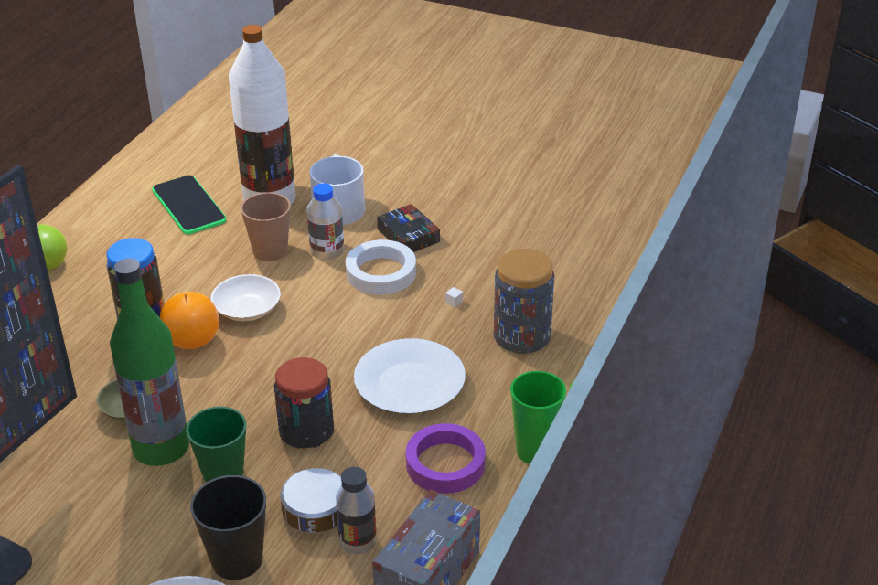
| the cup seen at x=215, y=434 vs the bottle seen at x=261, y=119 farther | The bottle |
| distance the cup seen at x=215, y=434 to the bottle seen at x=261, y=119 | 0.58 metres |
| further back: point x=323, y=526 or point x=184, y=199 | Point x=184, y=199 |
